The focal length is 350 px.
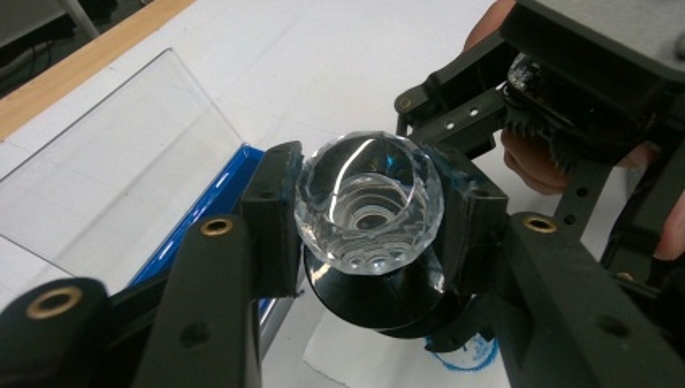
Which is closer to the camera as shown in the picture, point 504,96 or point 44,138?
point 504,96

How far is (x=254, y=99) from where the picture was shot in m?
0.33

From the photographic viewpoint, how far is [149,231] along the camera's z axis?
0.25 meters

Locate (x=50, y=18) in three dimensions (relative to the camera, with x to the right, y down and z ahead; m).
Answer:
(-1.147, -0.691, 1.369)

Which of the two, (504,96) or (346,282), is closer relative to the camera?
(346,282)

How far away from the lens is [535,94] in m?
0.12

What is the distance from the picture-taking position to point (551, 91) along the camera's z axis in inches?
4.73

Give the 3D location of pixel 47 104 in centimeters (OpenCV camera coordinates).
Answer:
(-31.0, -9.5, 36.5)

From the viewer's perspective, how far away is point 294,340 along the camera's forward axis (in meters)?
0.20

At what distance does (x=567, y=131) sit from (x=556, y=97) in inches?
0.48

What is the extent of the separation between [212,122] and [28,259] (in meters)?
0.16

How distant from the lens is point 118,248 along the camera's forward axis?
0.24m

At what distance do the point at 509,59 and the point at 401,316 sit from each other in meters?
0.11

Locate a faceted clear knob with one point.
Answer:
(369, 201)

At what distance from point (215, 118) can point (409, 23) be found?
260 mm

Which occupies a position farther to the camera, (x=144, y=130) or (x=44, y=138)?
(x=44, y=138)

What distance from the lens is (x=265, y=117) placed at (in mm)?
314

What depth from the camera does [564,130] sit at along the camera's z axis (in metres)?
0.12
